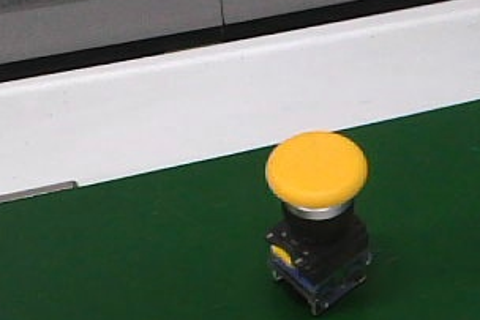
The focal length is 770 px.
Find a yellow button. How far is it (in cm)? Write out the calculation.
Pixel: (318, 169)
Endpoints: (266, 171), (367, 171)
Span in pixels = 367 - 266 = 101 px
Real span: about 3.7 cm
Distance = focal length * real span / span in pixels = 770 * 3.7 / 101 = 28.2 cm
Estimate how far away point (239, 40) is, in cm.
56.3
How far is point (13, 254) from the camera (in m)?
0.37
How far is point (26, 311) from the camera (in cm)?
34.8
